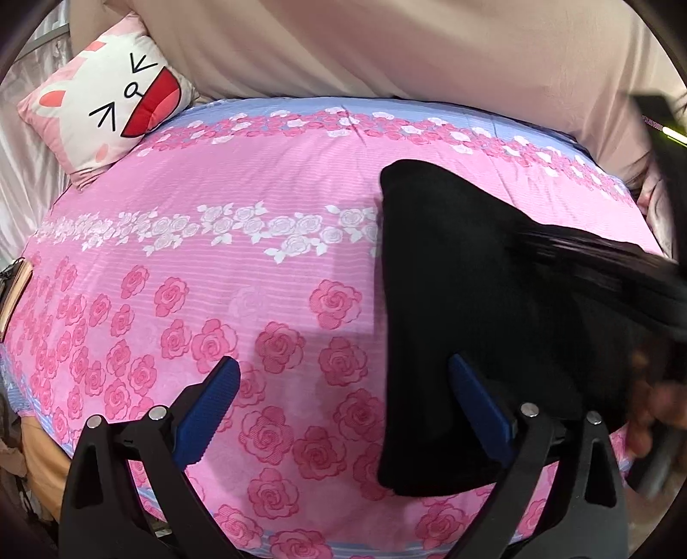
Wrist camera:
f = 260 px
**Figure out whether the point at column 261, row 321 or the point at column 360, row 179 is nearer the camera.**
point at column 261, row 321

**What distance separates the point at column 283, row 367 from the point at column 193, row 470, in metres? Number only.**
0.099

**Tell me how far it is between the point at column 261, row 321 and the point at column 360, row 179. (Unit: metres) Number only.**
0.199

**distance camera the point at column 283, row 367
(Unit: metres) Number only.**
0.167

**When you look at this picture and think about how far things are from the camera, which would you say is nearer, the point at column 136, row 139 or the point at column 394, row 314?**
point at column 394, row 314

**Does the camera see the point at column 193, row 470 at a greater distance than the point at column 288, row 72?**
No

